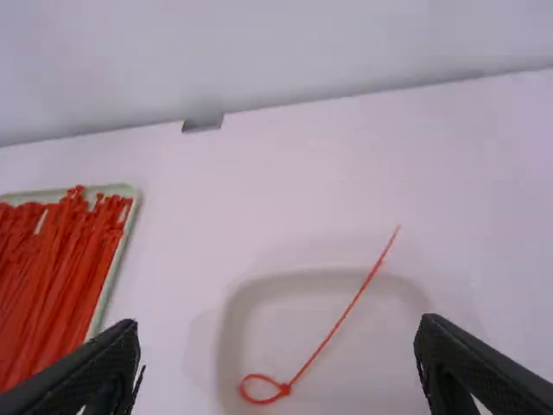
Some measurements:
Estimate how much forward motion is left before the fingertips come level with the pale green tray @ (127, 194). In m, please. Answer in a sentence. The forward offset of the pale green tray @ (127, 194) from the gripper's fingertips along the approach axis is 0.356 metres.
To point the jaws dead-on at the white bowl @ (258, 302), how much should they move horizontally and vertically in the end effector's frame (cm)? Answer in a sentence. The gripper should go 2.0 centimetres to the left and 15.4 centimetres down.
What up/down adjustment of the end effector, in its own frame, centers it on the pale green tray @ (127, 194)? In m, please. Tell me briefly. Go 0.108 metres down.
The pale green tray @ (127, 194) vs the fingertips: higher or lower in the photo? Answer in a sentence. The pale green tray @ (127, 194) is higher in the photo.
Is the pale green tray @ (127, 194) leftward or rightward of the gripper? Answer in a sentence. Relative to the gripper, the pale green tray @ (127, 194) is on the left.
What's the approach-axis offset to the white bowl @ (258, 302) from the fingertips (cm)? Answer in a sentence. Only counting the approach direction, the white bowl @ (258, 302) is forward of the fingertip plane by 19.2 centimetres.
